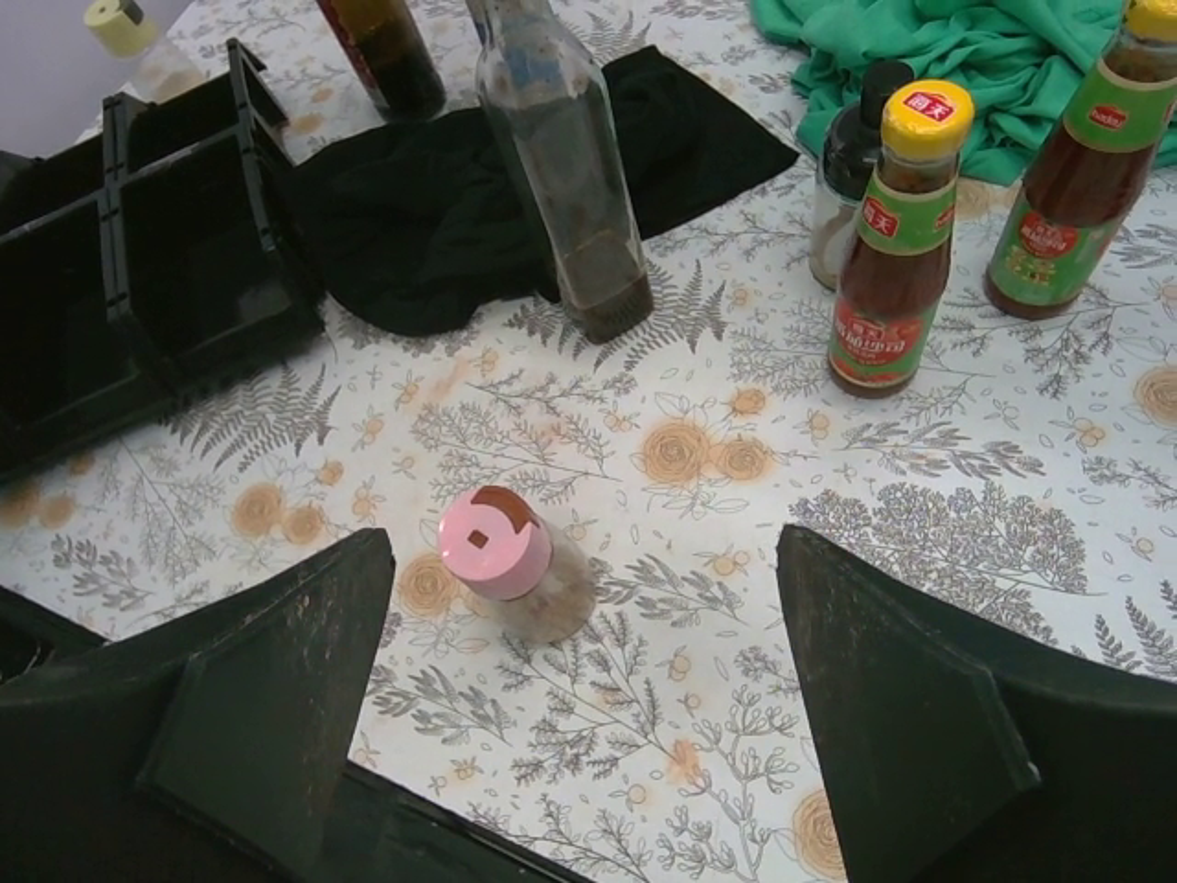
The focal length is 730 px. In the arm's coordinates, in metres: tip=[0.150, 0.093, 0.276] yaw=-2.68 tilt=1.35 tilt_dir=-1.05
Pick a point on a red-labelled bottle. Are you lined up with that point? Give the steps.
Red-labelled bottle: at (1089, 173)
Where the gripper would land if lowered vertically: (701, 709)
Gap right in the picture: about 0.208 m
Gap up in the picture: about 0.221 m
Picture right, in the arm's axes = (cos(yaw), sin(yaw)) = (cos(-2.68), sin(-2.68)) = (-0.895, -0.445)
Picture up, in the arm's axes = (-sin(yaw), cos(yaw)) = (0.445, -0.895)
Move = gap right * picture right + gap up * picture up = 0.208 * (-0.895, -0.445) + 0.221 * (0.445, -0.895) = (-0.088, -0.290) m
Goal = tip + move = (0.150, 0.093) + (-0.088, -0.290) = (0.062, -0.197) m
Distance to move = sqrt((-0.088)^2 + (-0.290)^2) = 0.303 m
Lined up (within 0.02 m)? 0.303 >= 0.02, so no
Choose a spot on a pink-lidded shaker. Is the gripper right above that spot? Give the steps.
Pink-lidded shaker: at (521, 565)
Where the gripper would land if lowered vertically: (701, 709)
Gap right in the picture: about -0.069 m
Gap up in the picture: about 0.051 m
Picture right, in the arm's axes = (cos(yaw), sin(yaw)) = (cos(-2.68), sin(-2.68)) = (-0.895, -0.445)
Picture up, in the arm's axes = (-sin(yaw), cos(yaw)) = (0.445, -0.895)
Move = gap right * picture right + gap up * picture up = -0.069 * (-0.895, -0.445) + 0.051 * (0.445, -0.895) = (0.084, -0.015) m
Goal = tip + move = (0.150, 0.093) + (0.084, -0.015) = (0.234, 0.078) m
Distance to move = sqrt(0.084^2 + (-0.015)^2) = 0.085 m
Lined up (within 0.02 m)? 0.085 >= 0.02, so no
